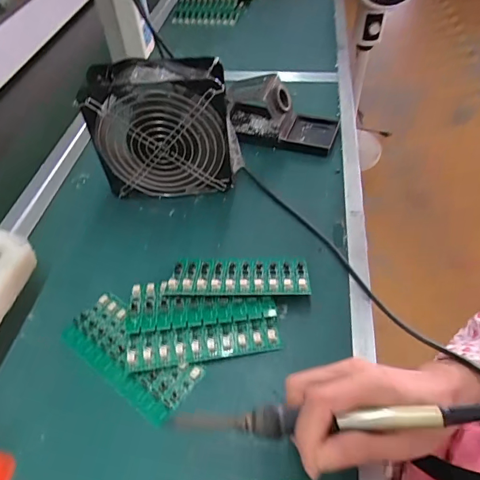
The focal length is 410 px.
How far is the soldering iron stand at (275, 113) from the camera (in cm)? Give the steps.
Edges: (228, 102), (338, 122)
Physical span: about 15.7 cm
Span in pixels = sqrt((338 - 228)^2 + (122 - 102)^2) = 112 px
Depth = focal length * physical span / span in pixels = 410 * 15.7 / 112 = 57.5 cm
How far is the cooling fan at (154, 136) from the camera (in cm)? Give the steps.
Edges: (76, 103), (226, 103)
Physical span: about 17.4 cm
Span in pixels = 226 - 76 = 150 px
Depth = focal length * physical span / span in pixels = 410 * 17.4 / 150 = 47.6 cm
